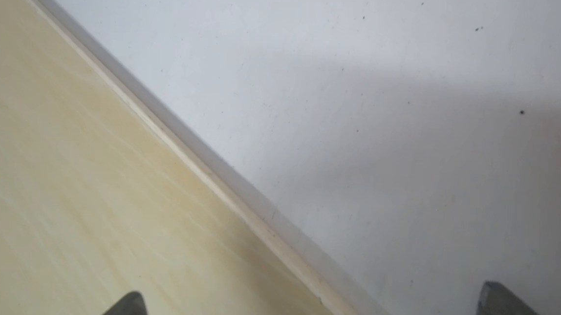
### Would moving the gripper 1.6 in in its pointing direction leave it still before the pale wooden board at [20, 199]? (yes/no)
Yes.

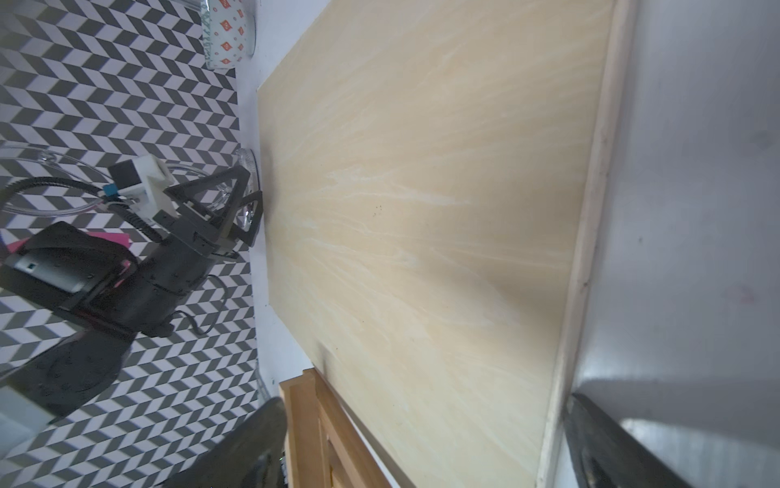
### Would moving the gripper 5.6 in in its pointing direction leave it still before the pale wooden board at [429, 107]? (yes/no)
No.

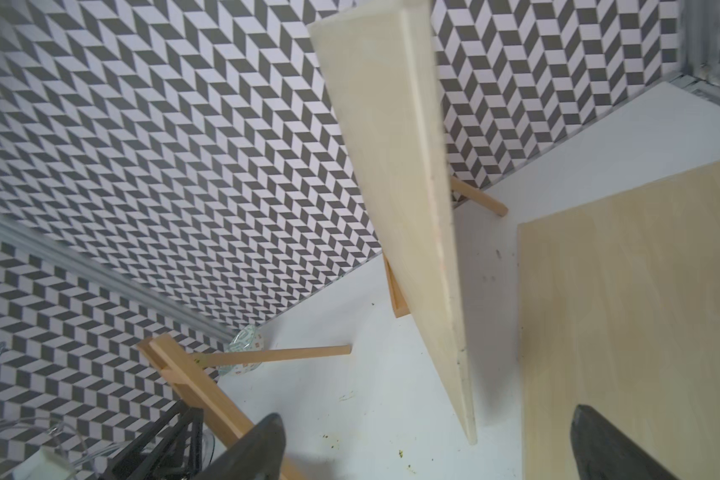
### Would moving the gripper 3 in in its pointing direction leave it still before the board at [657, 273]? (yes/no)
Yes.

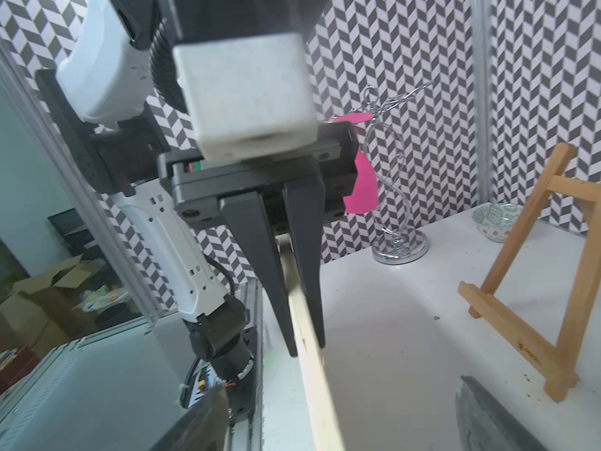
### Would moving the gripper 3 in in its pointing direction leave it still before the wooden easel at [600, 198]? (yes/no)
Yes.

